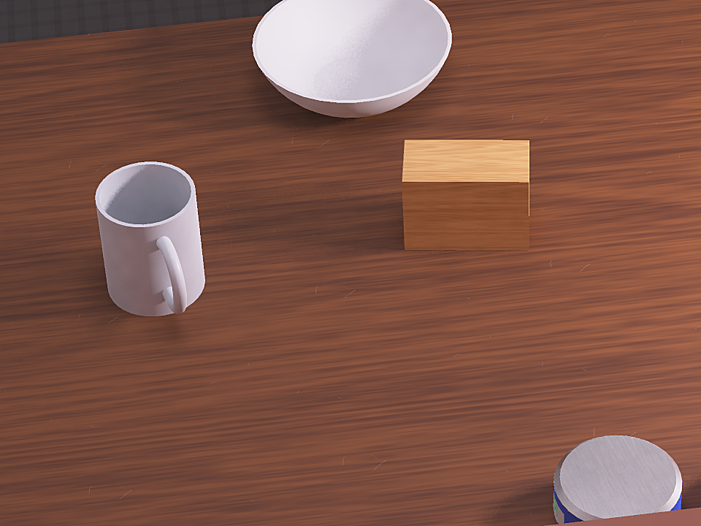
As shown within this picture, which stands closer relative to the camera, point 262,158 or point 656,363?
point 656,363

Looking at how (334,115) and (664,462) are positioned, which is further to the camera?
(334,115)

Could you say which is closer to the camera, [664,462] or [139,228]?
[664,462]

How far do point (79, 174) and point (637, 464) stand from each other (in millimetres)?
543

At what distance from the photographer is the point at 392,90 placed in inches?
84.23

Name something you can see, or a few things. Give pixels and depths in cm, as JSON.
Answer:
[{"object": "bowl", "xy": [352, 52], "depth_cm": 217.8}, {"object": "mug", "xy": [150, 238], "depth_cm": 191.2}]

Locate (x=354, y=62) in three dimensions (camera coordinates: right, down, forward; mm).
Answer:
(3, -162, 2169)

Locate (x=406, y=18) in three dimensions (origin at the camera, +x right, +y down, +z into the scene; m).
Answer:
(0.045, -0.198, 2.171)

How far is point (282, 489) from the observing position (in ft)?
5.999

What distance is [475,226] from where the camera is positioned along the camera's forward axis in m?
1.984

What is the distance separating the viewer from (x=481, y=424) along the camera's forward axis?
1.867 m

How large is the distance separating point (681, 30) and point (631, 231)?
0.829 feet

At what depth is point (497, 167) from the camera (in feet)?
6.448

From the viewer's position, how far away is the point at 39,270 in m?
2.005

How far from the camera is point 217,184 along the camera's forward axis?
2070mm

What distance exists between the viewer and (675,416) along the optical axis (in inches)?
73.39

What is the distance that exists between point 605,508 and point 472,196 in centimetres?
30.6

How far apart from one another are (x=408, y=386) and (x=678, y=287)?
0.722 feet
